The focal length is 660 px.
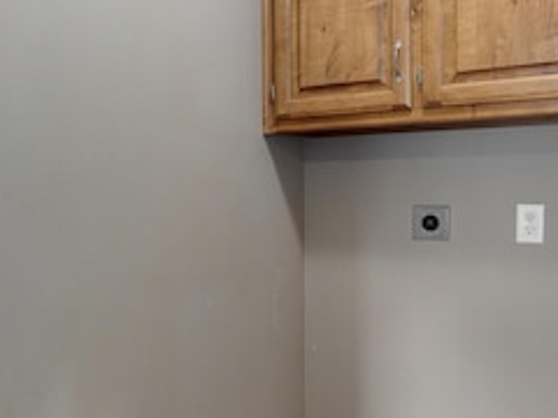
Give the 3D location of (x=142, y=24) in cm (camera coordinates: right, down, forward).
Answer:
(-38, -51, 179)

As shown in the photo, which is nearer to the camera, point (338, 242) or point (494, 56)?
point (494, 56)

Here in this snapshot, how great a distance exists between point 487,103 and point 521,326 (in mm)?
784

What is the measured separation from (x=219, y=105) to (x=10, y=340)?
1.05m

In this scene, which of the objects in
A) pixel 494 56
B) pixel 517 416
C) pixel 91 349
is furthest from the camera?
pixel 517 416

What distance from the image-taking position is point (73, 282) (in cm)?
157

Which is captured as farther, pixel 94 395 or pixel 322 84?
pixel 322 84

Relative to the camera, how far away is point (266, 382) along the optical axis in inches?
94.7

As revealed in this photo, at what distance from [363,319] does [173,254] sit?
36.7 inches

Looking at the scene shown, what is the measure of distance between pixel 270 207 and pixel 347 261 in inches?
15.2

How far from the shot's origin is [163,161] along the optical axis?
1879 mm

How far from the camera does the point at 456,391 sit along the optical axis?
243 cm

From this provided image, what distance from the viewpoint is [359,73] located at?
217 centimetres

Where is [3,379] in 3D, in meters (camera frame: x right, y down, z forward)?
(-0.61, 0.38, 1.38)

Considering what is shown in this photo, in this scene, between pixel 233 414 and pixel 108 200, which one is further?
pixel 233 414

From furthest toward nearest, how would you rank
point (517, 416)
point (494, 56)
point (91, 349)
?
1. point (517, 416)
2. point (494, 56)
3. point (91, 349)

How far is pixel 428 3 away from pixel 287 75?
19.7 inches

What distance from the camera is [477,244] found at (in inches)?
93.9

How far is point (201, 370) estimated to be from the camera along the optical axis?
2055 mm

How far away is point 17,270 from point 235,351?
3.24ft

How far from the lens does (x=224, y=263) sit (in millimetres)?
2165

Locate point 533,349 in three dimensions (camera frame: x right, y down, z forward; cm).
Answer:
(80, 46, 232)

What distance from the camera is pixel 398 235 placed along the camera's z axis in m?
2.50
